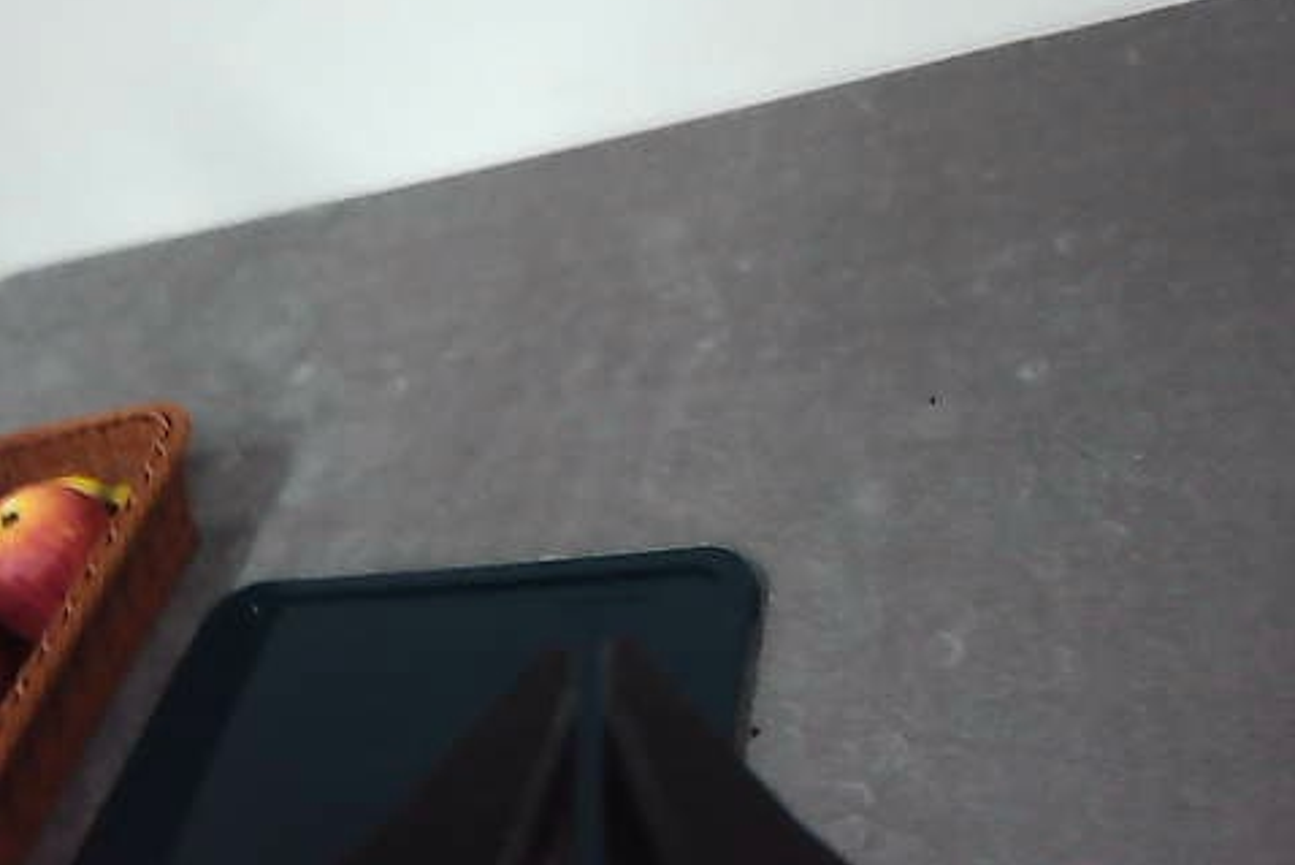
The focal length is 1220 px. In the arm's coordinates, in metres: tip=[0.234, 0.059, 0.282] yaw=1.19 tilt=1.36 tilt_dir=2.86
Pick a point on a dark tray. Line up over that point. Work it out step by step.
Dark tray: pixel (413, 730)
Spot straight below the gripper: below the image
Offset right in the image ≈ -0.179 m
Offset up in the image ≈ 0.235 m
Image right, in the arm's axes = (cos(yaw), sin(yaw)) = (cos(1.19), sin(1.19)) = (0.372, 0.928)
Image up, in the arm's axes = (-sin(yaw), cos(yaw)) = (-0.928, 0.372)
Move = offset right × image right + offset up × image up = -0.179 × (0.372, 0.928) + 0.235 × (-0.928, 0.372) = (-0.285, -0.079) m
Goal = tip + move = (0.234, 0.059) + (-0.285, -0.079) = (-0.051, -0.020) m
Distance to move = √((-0.285)² + (-0.079)²) = 0.296 m
Lined up before moving (within 0.02 m)? 0.296 ≥ 0.02, so no
